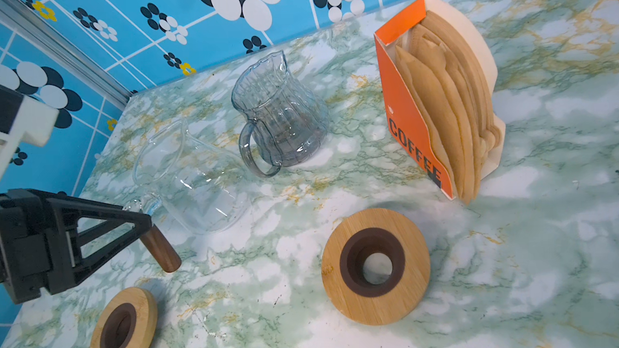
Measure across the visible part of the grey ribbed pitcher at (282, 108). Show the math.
Real size ≈ 10.6 cm
Edges: (238, 145), (307, 89)
Size in pixels = √((307 - 238)² + (145 - 89)²) = 89 px
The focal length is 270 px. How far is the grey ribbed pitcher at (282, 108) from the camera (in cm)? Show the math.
Distance from the camera = focal length × real size / size in pixels = 270 × 10.6 / 89 = 32.2 cm
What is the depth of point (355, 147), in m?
0.342
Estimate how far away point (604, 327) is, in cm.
18.9
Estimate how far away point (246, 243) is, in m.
0.349
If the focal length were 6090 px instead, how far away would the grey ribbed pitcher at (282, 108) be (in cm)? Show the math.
Distance from the camera = focal length × real size / size in pixels = 6090 × 10.6 / 89 = 725.3 cm
